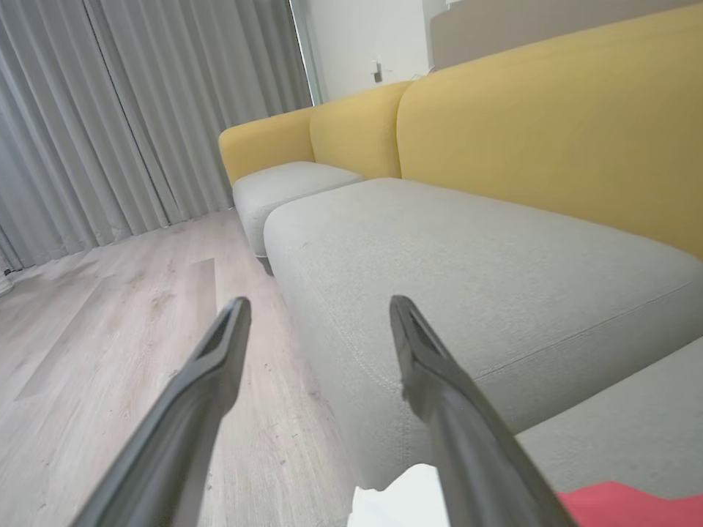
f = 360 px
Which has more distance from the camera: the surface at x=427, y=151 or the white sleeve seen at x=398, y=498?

surface at x=427, y=151

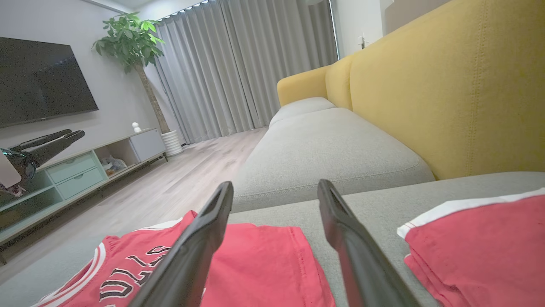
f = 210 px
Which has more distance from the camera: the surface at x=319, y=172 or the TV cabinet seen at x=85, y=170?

TV cabinet seen at x=85, y=170

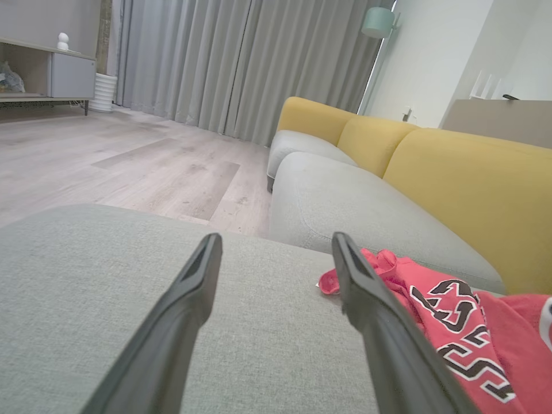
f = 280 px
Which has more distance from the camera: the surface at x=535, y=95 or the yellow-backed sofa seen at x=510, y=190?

surface at x=535, y=95

